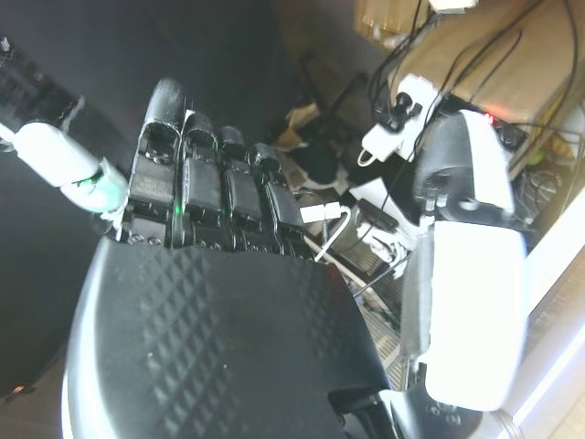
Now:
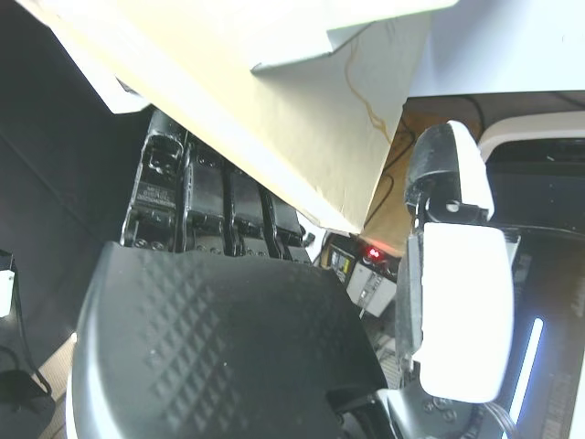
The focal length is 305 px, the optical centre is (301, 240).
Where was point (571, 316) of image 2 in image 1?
out of view
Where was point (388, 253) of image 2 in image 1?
[503, 120]
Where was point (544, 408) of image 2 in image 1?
out of view
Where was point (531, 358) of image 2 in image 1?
out of view
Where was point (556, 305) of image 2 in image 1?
out of view
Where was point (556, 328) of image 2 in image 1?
out of view
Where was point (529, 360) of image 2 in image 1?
out of view
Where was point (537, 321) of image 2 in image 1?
out of view
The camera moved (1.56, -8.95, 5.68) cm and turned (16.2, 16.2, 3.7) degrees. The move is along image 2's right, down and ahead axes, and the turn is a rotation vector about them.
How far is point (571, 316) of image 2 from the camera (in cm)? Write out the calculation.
Same point in image 1: out of view, so can't triangulate
Estimated depth ≈ 51.6 cm
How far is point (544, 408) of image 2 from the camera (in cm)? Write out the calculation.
Same point in image 1: out of view, so can't triangulate
Estimated depth ≈ 44.9 cm
